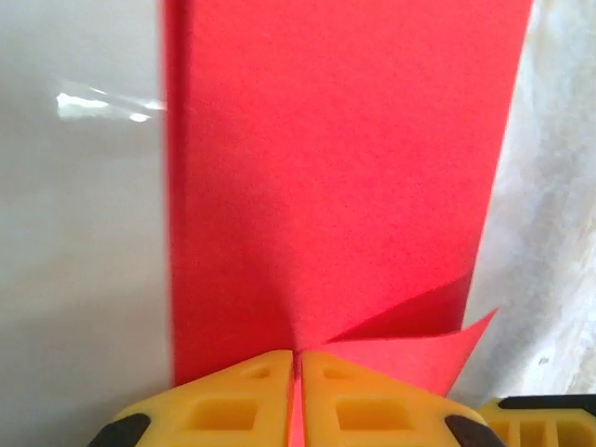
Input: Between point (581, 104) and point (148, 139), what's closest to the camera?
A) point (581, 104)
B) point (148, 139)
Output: B) point (148, 139)
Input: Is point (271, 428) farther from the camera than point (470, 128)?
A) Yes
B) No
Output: B) No
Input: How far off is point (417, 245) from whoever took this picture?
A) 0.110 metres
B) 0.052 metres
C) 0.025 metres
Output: A) 0.110 metres
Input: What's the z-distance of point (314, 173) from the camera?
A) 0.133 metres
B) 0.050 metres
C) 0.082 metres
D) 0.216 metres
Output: C) 0.082 metres
